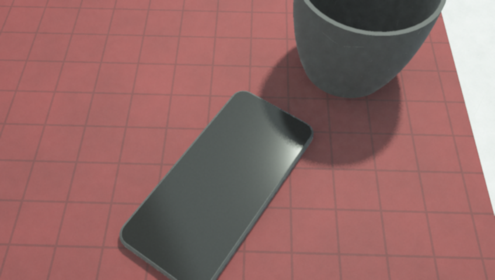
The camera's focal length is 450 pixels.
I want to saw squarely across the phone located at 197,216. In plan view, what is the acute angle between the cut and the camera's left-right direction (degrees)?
33°
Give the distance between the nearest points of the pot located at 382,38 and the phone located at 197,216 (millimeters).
36 millimetres
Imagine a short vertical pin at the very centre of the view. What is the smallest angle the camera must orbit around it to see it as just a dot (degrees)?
30°
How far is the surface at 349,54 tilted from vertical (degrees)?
3°
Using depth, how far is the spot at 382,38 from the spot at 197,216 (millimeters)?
177 millimetres
